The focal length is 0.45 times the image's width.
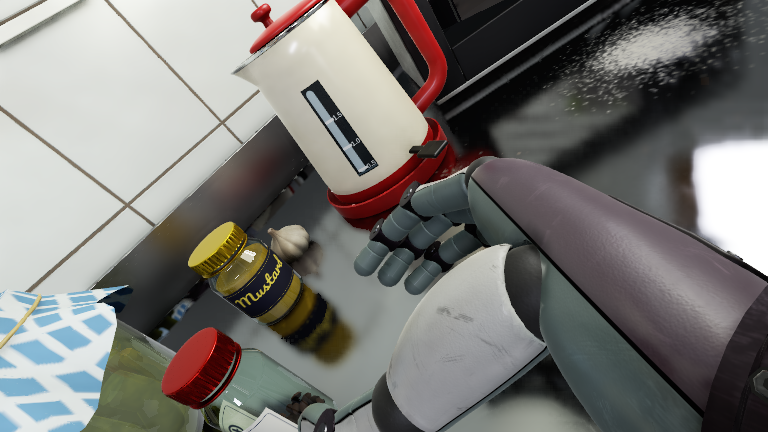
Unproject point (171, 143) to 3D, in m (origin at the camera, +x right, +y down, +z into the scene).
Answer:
(-0.345, -0.118, 0.579)

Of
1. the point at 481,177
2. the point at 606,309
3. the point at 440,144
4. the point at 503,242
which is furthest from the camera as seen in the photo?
the point at 440,144

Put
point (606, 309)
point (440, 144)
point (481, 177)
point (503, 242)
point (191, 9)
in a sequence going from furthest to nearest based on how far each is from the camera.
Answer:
point (191, 9) > point (440, 144) > point (481, 177) > point (503, 242) > point (606, 309)

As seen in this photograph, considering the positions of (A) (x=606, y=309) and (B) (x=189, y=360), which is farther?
(B) (x=189, y=360)

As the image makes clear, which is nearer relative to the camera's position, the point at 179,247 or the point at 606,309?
the point at 606,309

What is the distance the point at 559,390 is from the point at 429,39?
376mm

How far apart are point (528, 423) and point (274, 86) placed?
1.187ft

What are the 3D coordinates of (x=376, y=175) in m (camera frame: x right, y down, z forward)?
(-0.009, -0.047, 0.412)

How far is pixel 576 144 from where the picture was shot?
0.326 metres

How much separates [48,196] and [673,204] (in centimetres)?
69.9

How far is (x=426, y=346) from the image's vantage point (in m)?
0.088

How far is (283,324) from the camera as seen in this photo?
1.257 ft

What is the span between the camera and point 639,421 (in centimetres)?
5.3

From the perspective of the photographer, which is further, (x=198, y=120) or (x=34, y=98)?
(x=198, y=120)

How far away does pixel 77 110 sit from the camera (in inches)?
19.80

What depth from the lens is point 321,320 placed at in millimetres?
353

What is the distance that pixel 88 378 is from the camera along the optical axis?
0.827 feet

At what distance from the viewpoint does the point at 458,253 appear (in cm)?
20.1

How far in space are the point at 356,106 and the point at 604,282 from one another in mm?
347

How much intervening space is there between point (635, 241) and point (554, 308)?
1.9 centimetres

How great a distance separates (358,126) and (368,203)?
90mm

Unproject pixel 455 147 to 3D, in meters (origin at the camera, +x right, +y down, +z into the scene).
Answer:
(0.089, -0.085, 0.443)

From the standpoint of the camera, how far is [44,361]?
244 mm
